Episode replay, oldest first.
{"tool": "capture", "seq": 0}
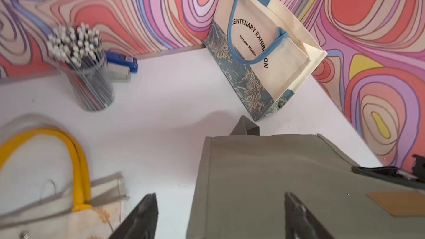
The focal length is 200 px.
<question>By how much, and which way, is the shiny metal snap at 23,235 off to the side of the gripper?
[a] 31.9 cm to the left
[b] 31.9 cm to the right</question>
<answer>a</answer>
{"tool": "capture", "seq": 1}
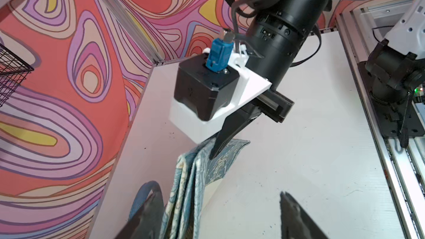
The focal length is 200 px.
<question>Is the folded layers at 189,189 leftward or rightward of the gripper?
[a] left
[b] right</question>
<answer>a</answer>
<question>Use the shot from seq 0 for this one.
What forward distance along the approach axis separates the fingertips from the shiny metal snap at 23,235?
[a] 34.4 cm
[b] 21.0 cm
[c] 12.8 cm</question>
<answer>c</answer>
